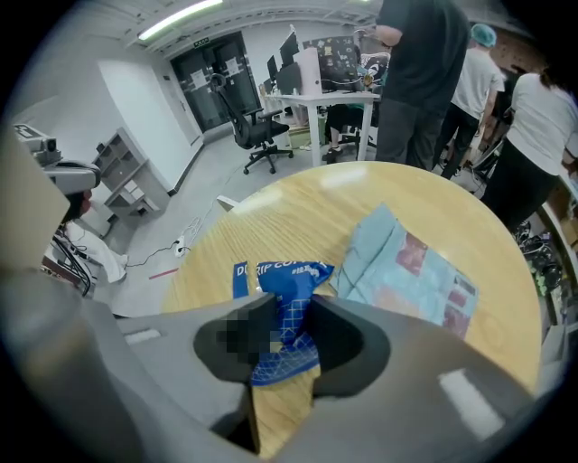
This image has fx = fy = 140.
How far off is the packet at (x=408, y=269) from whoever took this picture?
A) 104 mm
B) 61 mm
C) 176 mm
A

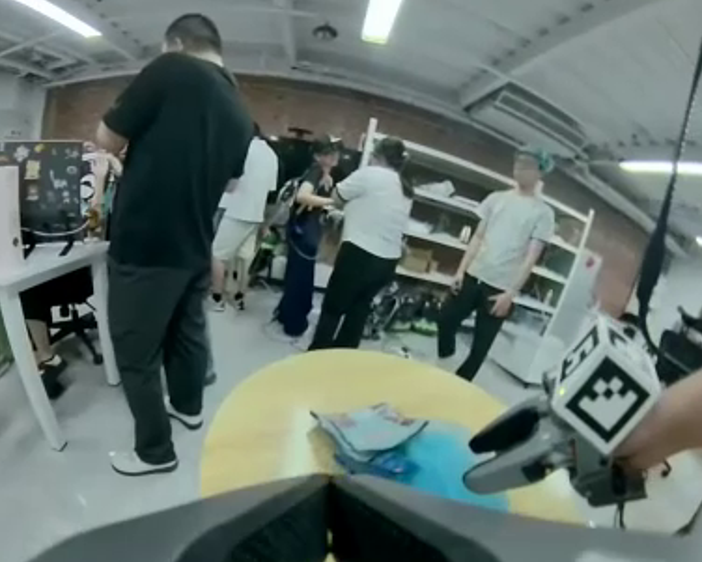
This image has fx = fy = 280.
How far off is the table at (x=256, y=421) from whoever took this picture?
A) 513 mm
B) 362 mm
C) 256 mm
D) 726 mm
B

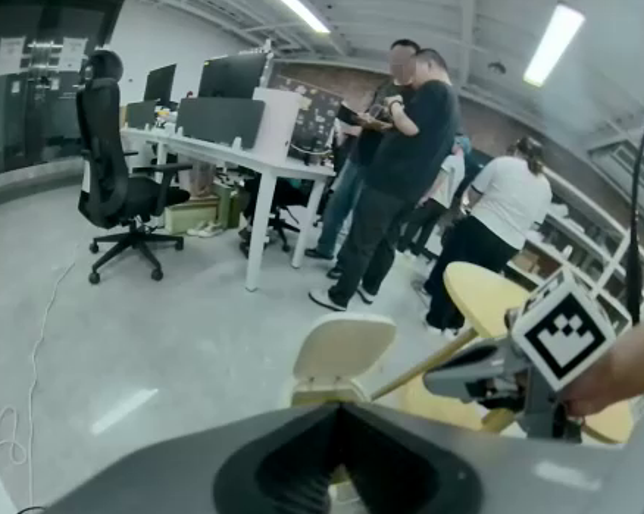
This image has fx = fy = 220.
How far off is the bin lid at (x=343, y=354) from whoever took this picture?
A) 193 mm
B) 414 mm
B

